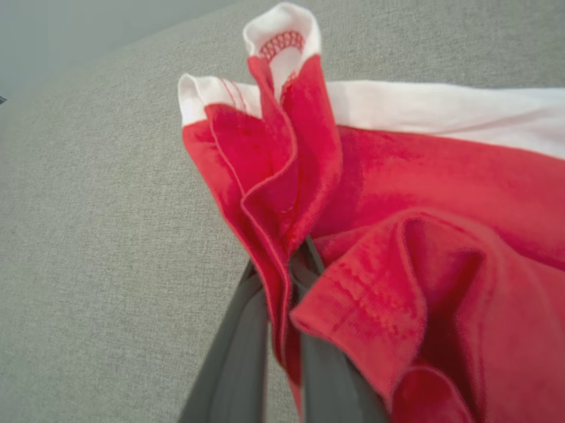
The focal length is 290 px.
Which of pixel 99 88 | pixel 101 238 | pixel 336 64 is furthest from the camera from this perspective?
pixel 99 88

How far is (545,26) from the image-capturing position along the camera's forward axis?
0.497ft

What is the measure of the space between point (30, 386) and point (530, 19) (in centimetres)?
40.9

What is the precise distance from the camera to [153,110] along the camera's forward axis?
0.243 meters

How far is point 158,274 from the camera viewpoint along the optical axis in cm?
18.4

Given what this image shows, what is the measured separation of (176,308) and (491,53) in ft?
0.754

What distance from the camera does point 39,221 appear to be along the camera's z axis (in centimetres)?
25.4

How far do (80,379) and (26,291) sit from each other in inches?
4.13

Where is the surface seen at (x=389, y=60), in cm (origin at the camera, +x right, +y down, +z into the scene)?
(6.5, -9.3, 17.7)

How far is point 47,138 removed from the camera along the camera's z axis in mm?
301

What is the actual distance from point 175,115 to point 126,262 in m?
0.120

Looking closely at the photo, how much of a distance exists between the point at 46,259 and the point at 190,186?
153mm

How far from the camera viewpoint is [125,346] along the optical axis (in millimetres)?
179

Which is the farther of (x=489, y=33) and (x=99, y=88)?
(x=99, y=88)

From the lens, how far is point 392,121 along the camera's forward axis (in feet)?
0.476

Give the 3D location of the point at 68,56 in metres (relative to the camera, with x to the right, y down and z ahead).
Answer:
(-0.547, -0.397, 0.702)

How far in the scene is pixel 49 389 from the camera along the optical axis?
0.196 meters

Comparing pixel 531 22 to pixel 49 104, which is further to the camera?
pixel 49 104

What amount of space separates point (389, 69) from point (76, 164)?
10.71 inches

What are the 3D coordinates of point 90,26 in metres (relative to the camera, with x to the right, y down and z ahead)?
(-0.437, -0.423, 0.627)

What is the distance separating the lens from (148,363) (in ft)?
0.556

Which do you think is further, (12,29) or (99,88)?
(12,29)

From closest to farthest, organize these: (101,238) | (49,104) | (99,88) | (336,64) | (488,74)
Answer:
(488,74) < (336,64) < (101,238) < (99,88) < (49,104)
